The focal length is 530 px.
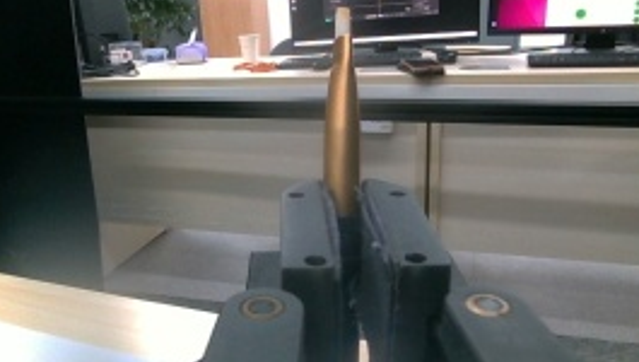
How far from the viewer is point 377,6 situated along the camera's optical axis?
1.695 m

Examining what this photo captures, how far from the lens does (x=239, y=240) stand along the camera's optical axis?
209.4 centimetres

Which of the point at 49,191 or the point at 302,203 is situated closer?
the point at 302,203

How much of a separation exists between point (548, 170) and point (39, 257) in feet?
4.719

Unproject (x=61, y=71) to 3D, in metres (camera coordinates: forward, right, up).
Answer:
(1.295, -0.652, 0.277)

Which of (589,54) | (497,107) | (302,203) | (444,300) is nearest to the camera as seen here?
(444,300)

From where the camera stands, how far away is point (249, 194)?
1646 mm

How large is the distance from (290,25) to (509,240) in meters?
1.002

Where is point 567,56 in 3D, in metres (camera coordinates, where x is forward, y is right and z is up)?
(1.413, 0.654, 0.327)

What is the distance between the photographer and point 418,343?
79 millimetres

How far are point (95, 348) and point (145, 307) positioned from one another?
3.77 inches

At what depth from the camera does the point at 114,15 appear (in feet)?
7.083

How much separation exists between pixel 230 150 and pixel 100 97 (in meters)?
0.422

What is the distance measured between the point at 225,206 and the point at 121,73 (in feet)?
2.031

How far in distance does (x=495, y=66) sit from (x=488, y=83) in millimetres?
123

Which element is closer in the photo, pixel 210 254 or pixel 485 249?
pixel 485 249

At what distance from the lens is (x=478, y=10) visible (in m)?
1.599

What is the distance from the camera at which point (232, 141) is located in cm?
160.0

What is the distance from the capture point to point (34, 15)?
1.262 metres

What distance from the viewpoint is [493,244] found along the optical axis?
4.859ft

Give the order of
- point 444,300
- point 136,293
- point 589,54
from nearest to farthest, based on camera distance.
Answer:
point 444,300
point 589,54
point 136,293

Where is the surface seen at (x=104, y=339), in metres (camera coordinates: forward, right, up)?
(0.472, -0.199, -0.146)

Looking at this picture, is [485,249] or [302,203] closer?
[302,203]
